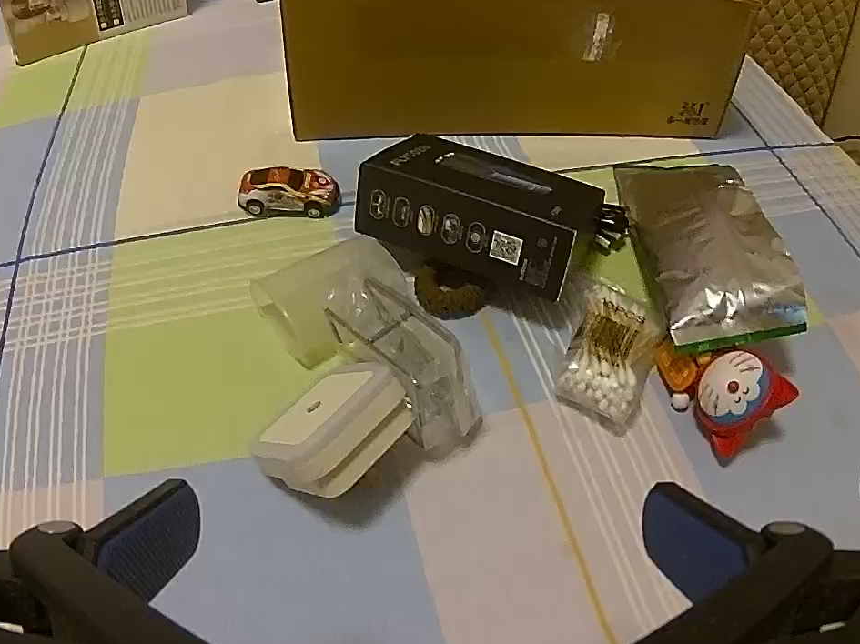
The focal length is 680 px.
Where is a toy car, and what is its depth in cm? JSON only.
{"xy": [288, 192], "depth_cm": 41.6}
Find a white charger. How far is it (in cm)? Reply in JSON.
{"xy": [331, 441], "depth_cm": 26.3}
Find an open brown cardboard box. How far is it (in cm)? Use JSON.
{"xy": [514, 54], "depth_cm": 42.7}
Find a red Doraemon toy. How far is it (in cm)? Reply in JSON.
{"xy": [745, 397], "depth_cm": 30.1}
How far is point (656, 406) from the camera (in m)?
0.34
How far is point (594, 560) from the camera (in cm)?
29.2
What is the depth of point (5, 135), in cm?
47.5
